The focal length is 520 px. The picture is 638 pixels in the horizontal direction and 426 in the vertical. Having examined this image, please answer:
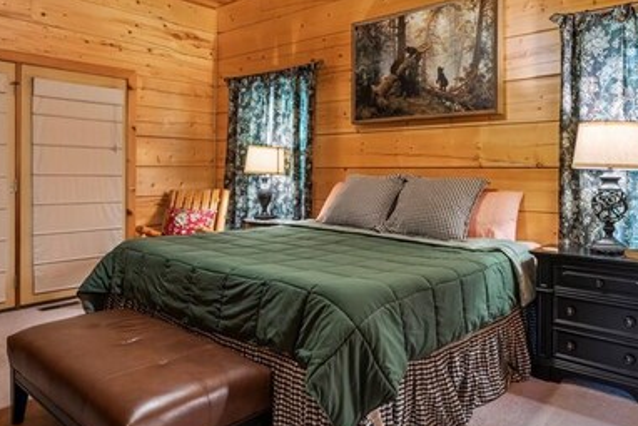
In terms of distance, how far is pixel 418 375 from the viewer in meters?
2.15

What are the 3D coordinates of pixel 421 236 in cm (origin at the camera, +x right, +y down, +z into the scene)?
(60, 13, 304)

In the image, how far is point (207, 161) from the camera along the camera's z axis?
17.7ft

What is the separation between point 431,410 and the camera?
2.20 meters

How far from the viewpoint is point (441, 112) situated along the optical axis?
354 centimetres

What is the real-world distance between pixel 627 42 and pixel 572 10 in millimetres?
425

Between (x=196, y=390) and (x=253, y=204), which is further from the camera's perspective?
(x=253, y=204)

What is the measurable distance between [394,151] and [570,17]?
1492mm

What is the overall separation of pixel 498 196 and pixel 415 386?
1516 millimetres

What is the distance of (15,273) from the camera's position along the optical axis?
4.21 meters

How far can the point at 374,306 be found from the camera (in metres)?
1.87

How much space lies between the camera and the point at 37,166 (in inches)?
167

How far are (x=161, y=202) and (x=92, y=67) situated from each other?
53.9 inches

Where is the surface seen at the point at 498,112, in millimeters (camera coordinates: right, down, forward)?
(1158, -649, 3294)

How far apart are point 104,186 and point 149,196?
0.44 meters

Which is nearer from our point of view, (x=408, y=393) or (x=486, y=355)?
(x=408, y=393)

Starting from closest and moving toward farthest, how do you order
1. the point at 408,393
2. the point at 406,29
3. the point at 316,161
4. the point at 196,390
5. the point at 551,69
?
the point at 196,390 < the point at 408,393 < the point at 551,69 < the point at 406,29 < the point at 316,161

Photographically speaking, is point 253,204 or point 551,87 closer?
point 551,87

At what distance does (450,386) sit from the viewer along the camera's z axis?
89.6 inches

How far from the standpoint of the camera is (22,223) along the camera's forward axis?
420 centimetres

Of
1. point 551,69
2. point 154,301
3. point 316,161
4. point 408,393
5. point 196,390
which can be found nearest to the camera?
point 196,390

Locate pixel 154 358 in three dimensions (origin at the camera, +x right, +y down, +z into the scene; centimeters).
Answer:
(-57, 50, 191)

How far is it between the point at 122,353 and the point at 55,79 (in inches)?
124
